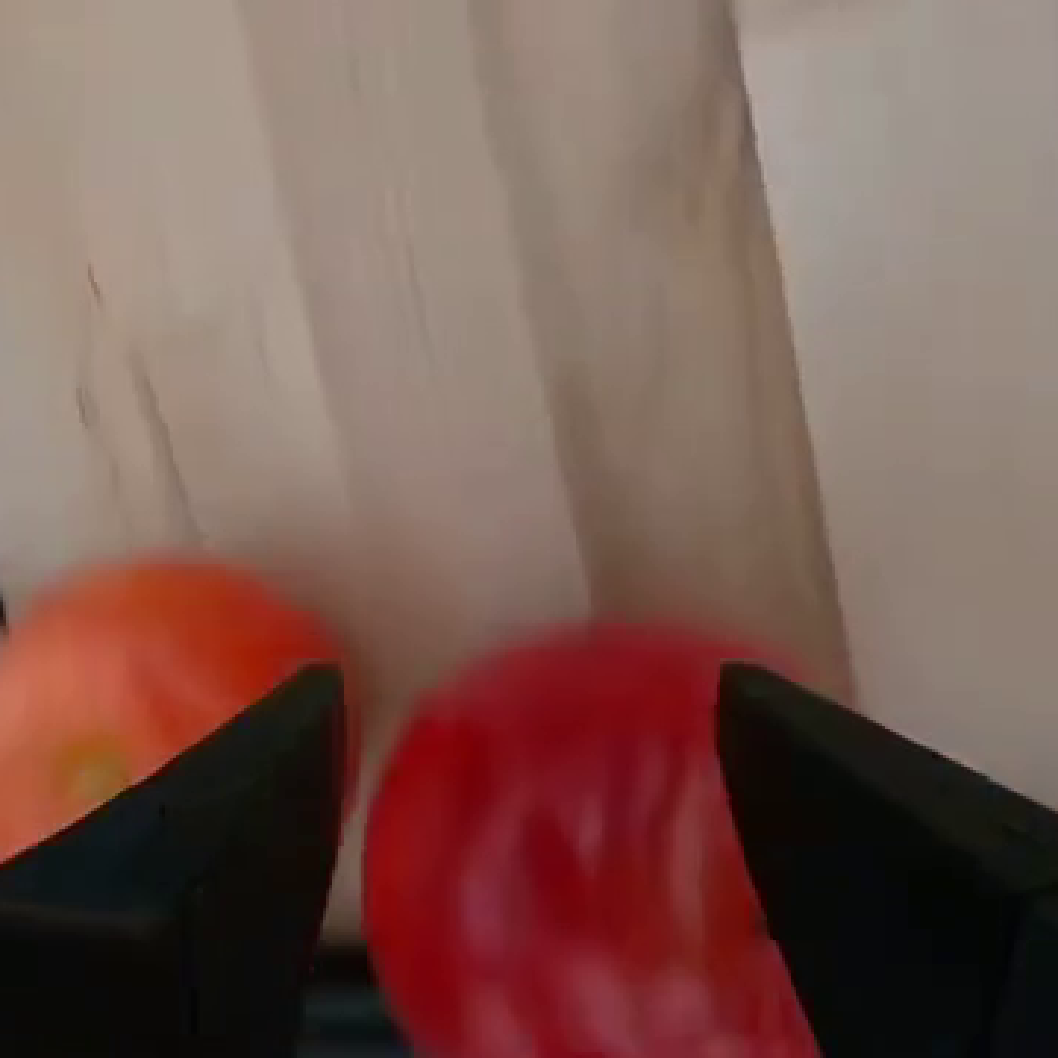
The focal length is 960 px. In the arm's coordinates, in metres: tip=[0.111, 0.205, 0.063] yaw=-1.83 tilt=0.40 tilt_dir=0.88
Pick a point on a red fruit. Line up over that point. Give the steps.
Red fruit: at (583, 839)
Where the gripper would land: (660, 560)
Error right in the picture ≈ 0.001 m
Error up in the picture ≈ -0.024 m
Picture right, in the arm's axes = (cos(yaw), sin(yaw)) = (cos(-1.83), sin(-1.83)) = (-0.256, -0.967)
Picture up, in the arm's axes = (-sin(yaw), cos(yaw)) = (0.967, -0.256)
Move = error right × picture right + error up × picture up = 0.001 × (-0.256, -0.967) + (-0.024) × (0.967, -0.256) = (-0.023, 0.005) m
Goal = tip + move = (0.111, 0.205) + (-0.023, 0.005) = (0.088, 0.210) m
Length of the move = √((-0.023)² + 0.005²) = 0.024 m
Lined up before moving (within 0.02 m)? 0.024 ≥ 0.02, so no
